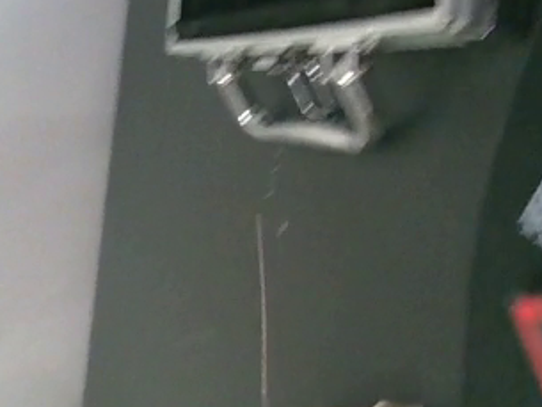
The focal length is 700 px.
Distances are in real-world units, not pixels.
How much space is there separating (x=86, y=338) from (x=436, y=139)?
526 millimetres

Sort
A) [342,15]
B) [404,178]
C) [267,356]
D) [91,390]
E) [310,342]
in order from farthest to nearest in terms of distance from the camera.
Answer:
[91,390] → [267,356] → [310,342] → [404,178] → [342,15]

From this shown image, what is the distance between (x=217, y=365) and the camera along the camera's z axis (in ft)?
1.258

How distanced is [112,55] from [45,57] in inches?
2.27

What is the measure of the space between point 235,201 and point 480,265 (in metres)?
0.176

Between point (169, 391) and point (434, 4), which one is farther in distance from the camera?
point (169, 391)

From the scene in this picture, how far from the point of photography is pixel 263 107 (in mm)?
336

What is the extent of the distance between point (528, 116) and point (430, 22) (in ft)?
0.132

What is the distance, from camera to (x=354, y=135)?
26.6 centimetres

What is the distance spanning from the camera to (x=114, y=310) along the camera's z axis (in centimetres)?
54.6

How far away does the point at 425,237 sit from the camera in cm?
24.4

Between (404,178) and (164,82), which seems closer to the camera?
(404,178)

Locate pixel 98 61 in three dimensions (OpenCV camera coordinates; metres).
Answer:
(-0.150, -0.123, 0.605)

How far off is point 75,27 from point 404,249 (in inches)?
16.87

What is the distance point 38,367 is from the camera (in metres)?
0.668

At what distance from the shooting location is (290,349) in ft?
1.044

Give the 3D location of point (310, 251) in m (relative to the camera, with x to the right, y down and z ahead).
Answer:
(0.017, 0.021, 0.308)

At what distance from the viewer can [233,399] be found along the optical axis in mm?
365

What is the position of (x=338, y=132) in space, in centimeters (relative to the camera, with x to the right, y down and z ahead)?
(2.6, -2.8, 27.5)

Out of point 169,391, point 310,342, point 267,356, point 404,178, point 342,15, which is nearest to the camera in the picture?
point 342,15

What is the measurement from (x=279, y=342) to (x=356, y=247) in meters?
0.073

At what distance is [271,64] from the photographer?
28.1 centimetres

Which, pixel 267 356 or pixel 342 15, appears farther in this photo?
pixel 267 356
